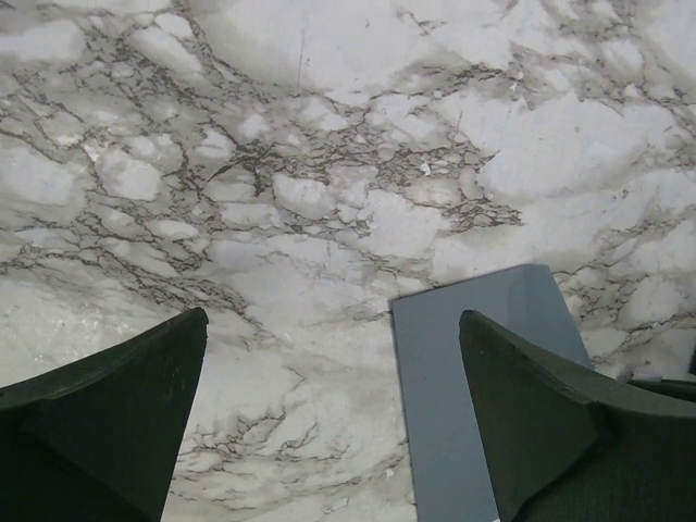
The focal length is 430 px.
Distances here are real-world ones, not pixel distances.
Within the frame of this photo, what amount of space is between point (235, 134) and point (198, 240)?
2.50 inches

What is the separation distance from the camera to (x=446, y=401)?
12.74 inches

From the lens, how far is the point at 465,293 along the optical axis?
308 mm

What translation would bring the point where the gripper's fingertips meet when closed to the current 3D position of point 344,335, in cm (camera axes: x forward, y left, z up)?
(13.5, -0.2, -2.7)

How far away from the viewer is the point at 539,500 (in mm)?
89

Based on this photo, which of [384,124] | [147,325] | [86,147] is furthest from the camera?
[384,124]

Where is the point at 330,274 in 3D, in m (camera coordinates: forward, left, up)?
(0.272, 0.014, -0.005)

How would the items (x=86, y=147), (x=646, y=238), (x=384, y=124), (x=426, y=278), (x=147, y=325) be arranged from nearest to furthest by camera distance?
(x=86, y=147) → (x=147, y=325) → (x=384, y=124) → (x=426, y=278) → (x=646, y=238)

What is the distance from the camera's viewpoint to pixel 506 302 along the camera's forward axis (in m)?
0.322

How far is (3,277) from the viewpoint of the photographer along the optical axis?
0.701ft

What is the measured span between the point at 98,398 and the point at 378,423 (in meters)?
0.249

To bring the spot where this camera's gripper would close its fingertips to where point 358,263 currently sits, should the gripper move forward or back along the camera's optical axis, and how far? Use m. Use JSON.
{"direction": "forward", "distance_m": 0.129}

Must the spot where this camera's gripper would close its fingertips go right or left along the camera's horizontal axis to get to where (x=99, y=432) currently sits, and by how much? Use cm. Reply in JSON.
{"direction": "left", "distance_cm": 4.4}

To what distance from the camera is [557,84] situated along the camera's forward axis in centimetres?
30.3

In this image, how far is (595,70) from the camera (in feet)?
1.024

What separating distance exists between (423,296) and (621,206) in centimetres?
19.2

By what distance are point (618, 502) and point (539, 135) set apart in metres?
0.290

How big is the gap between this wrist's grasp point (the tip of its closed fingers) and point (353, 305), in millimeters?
133

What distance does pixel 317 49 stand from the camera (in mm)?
243

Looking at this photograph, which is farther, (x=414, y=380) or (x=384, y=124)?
(x=414, y=380)

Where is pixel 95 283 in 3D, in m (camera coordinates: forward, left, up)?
(0.228, 0.138, -0.009)

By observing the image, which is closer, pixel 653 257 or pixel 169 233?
pixel 169 233

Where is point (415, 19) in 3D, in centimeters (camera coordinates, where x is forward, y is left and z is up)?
(25.9, -3.9, 15.2)

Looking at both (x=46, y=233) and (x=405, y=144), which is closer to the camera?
(x=46, y=233)

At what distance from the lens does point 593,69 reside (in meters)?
0.311

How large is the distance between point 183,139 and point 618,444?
0.232 meters

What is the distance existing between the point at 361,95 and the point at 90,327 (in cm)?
20.4
